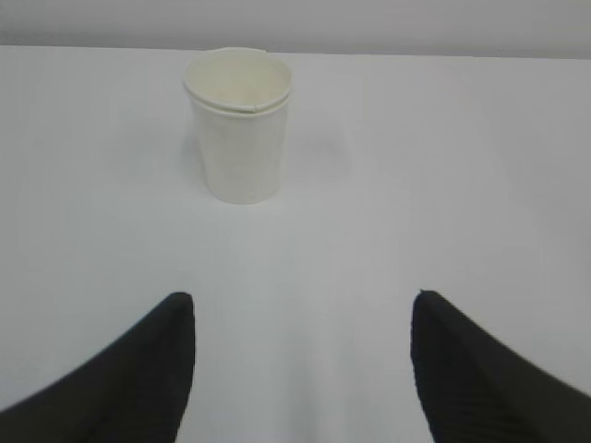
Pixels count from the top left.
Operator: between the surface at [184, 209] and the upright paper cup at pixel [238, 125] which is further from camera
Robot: the surface at [184, 209]
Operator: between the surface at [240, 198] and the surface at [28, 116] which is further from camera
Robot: the surface at [28, 116]
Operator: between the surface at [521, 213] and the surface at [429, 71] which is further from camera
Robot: the surface at [429, 71]
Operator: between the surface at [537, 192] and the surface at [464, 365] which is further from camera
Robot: the surface at [537, 192]
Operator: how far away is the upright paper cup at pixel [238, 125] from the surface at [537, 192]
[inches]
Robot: about 9.3 inches
